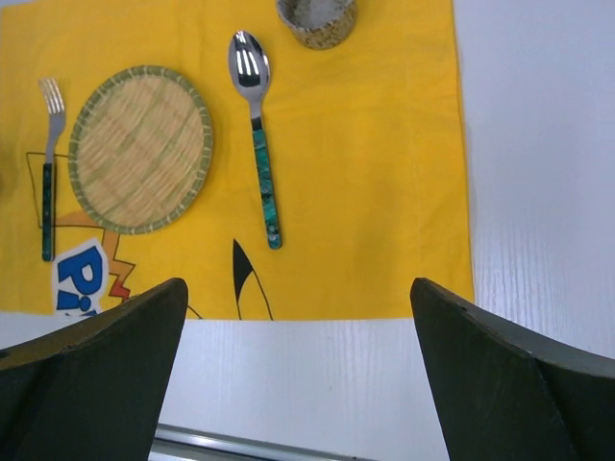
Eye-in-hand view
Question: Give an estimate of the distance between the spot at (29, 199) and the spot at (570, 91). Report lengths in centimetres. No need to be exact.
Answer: Approximately 58 cm.

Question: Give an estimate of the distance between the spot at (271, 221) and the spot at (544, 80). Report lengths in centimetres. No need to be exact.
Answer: Approximately 26 cm.

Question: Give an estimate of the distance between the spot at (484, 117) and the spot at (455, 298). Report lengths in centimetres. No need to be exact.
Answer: Approximately 25 cm.

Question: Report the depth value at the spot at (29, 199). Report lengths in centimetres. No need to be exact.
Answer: 45 cm or so.

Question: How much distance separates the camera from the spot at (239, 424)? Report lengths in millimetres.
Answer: Somewhere near 364 mm.

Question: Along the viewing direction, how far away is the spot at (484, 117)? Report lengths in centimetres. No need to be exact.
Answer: I'd estimate 32 cm.

